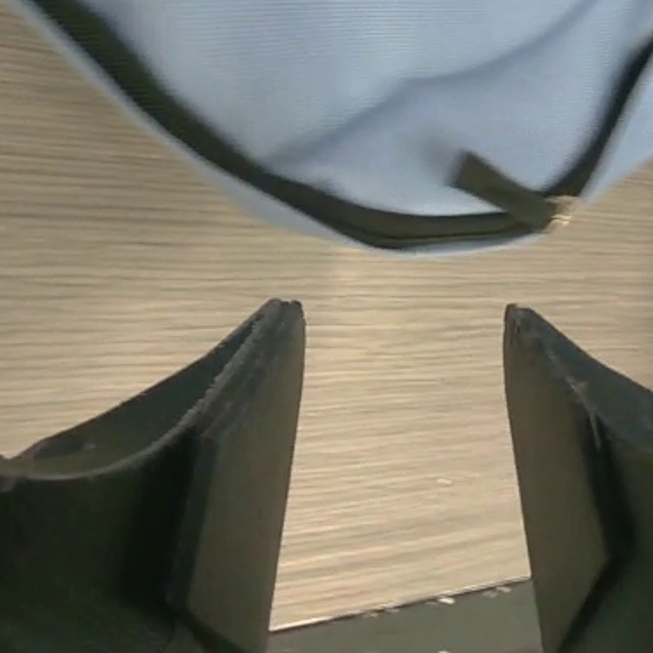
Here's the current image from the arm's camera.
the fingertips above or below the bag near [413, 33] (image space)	below
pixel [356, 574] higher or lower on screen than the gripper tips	lower
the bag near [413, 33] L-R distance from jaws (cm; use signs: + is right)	+0.3
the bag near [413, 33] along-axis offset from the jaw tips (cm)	10.2
